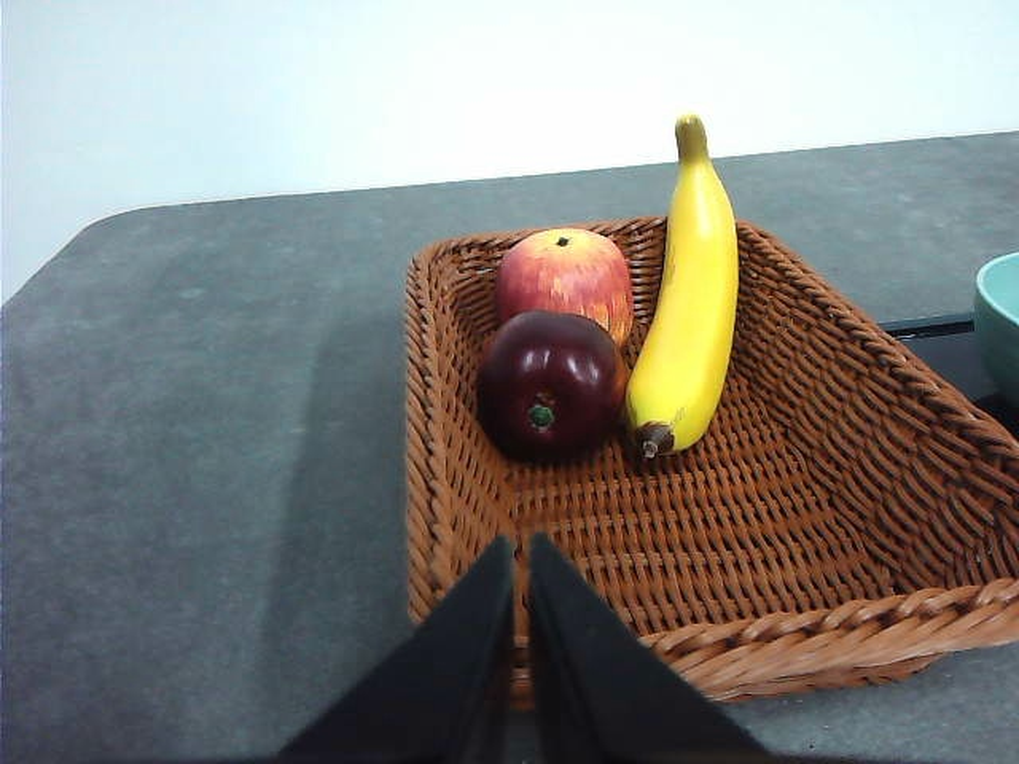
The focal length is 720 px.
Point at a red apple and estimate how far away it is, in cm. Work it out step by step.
Location: (564, 277)
Endpoints: (500, 265), (631, 293)
Span in the image = sqrt((631 - 500)**2 + (293 - 265)**2) = 134 px
Actual span ~ 6.6 cm
Distance from the camera = focal length * actual span / span in the image = 720 * 6.6 / 134 = 35.5 cm
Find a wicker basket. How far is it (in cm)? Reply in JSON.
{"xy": [796, 479], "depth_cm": 30.1}
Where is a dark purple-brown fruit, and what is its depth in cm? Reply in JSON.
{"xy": [551, 382], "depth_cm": 28.8}
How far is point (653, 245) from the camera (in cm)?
41.0
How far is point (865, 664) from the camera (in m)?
0.177
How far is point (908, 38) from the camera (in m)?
0.701
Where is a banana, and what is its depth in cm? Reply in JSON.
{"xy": [688, 287], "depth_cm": 34.9}
